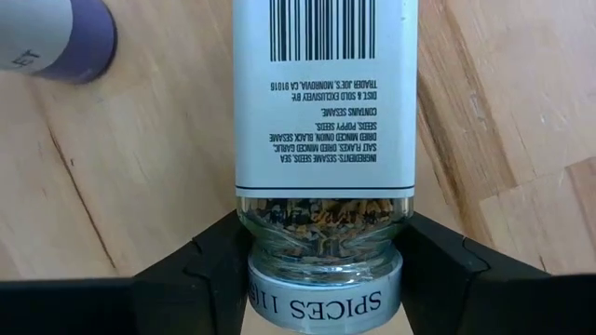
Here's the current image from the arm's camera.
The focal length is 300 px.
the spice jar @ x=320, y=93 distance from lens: 2.6 in
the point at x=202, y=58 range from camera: 4.4 in
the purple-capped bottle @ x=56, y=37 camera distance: 3.8 in
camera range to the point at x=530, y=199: 4.4 in
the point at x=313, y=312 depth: 2.7 in
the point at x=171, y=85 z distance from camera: 4.5 in
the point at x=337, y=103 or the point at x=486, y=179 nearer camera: the point at x=337, y=103
